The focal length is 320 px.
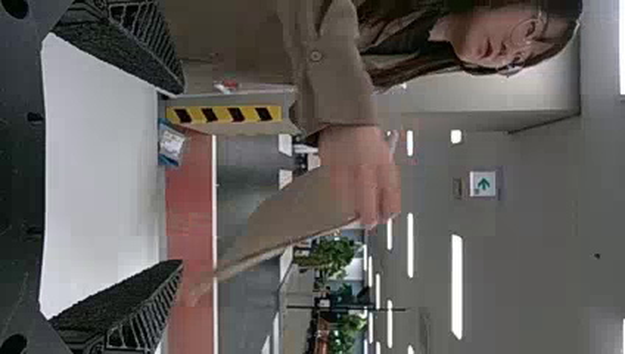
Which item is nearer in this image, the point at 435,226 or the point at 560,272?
the point at 560,272

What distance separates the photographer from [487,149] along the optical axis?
3186mm

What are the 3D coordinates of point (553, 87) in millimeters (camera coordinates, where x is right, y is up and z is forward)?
(1504, 549, 1973)

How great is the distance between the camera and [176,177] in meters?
2.42

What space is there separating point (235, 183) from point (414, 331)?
179.94 inches

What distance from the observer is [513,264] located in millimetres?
2722

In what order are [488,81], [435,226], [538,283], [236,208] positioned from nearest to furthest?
[488,81]
[538,283]
[236,208]
[435,226]

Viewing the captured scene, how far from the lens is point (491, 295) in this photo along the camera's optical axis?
310.8 cm

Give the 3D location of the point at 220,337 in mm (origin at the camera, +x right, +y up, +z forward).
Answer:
(-955, -1671, 3285)

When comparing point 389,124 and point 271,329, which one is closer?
point 389,124

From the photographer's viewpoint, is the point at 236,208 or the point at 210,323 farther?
the point at 236,208

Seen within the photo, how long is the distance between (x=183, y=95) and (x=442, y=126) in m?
1.94

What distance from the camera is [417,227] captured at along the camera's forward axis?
5.95 m

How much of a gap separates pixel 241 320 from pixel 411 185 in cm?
408.0

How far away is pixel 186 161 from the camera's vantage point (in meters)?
2.58

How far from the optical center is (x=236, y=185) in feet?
12.76

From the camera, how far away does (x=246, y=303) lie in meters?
4.26

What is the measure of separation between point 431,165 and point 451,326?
2.34 m

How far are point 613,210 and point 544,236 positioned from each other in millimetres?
632

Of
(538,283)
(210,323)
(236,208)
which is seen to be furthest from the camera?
(236,208)

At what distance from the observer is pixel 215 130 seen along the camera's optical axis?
2634 millimetres

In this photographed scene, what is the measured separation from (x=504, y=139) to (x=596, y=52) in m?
1.08

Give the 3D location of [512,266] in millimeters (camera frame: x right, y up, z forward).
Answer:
(1727, -784, 2740)
